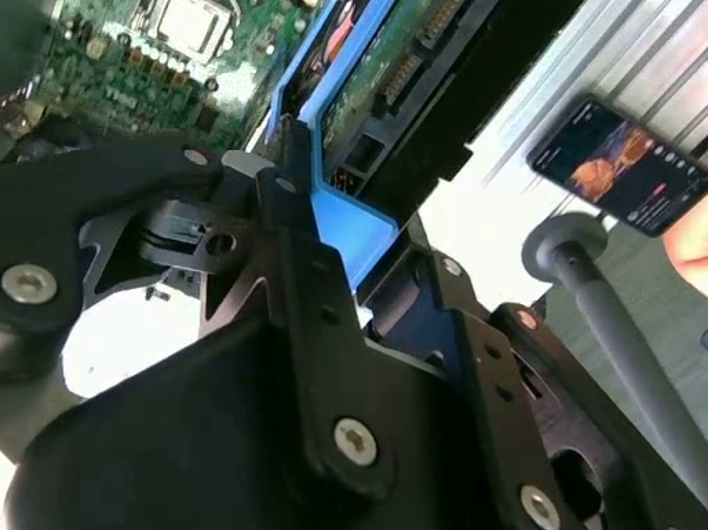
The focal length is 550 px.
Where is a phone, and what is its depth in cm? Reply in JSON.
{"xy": [598, 153], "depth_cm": 46.3}
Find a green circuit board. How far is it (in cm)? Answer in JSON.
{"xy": [188, 57], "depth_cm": 42.3}
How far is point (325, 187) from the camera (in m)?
0.126
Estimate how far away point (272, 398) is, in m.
0.072
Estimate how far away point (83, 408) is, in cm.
6.1
